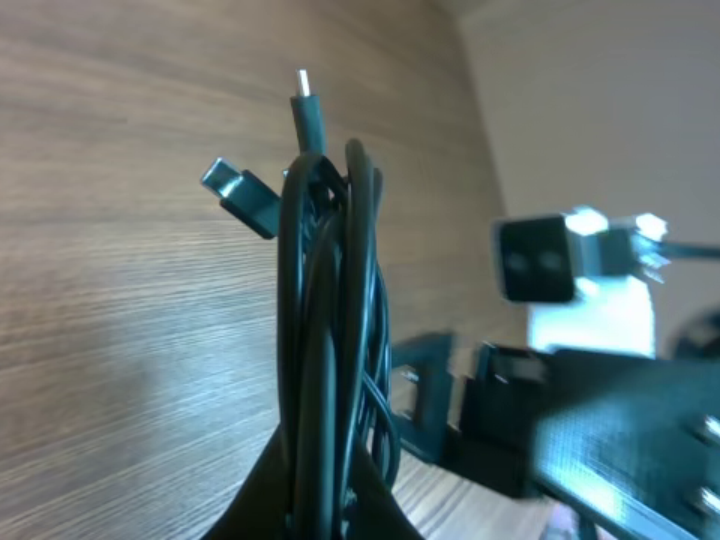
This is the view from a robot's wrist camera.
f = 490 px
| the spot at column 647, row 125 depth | 71.7 cm. |
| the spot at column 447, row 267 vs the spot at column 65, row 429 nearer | The spot at column 65, row 429. |
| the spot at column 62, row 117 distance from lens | 25.3 cm. |
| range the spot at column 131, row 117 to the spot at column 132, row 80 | 2.7 cm. |
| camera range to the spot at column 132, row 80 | 29.4 cm. |
